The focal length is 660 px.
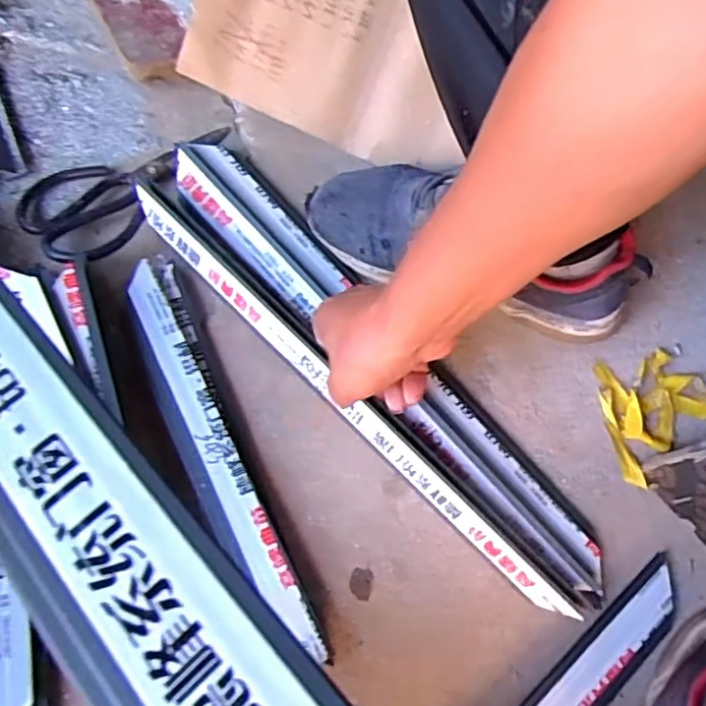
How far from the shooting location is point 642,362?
1.909 ft

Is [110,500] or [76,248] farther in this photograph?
[76,248]

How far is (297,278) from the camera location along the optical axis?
55.6cm

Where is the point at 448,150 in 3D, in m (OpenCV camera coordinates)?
(0.088, -0.186, 0.605)

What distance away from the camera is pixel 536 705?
0.475 m

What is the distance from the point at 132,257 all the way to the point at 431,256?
1.044 feet

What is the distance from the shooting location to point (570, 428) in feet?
1.837

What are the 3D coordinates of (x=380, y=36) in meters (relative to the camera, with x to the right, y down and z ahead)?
(0.025, -0.289, 0.602)

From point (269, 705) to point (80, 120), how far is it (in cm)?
60.3

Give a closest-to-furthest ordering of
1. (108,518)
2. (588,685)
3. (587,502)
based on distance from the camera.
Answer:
(108,518) < (588,685) < (587,502)

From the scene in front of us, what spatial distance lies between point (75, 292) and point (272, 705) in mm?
435

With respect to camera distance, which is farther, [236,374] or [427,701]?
[236,374]

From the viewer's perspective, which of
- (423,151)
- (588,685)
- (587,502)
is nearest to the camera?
(588,685)

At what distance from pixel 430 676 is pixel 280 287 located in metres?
0.323

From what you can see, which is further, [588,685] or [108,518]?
[588,685]

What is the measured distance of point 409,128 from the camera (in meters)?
0.604

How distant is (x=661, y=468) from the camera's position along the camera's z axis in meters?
0.522

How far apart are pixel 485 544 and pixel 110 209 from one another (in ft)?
1.359

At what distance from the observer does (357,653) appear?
48.5 cm

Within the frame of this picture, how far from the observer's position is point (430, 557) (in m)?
0.513

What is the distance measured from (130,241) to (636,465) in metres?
0.465

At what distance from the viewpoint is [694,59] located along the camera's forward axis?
0.237m

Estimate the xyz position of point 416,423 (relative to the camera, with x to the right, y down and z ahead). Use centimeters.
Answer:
(5.1, 5.6, 52.4)
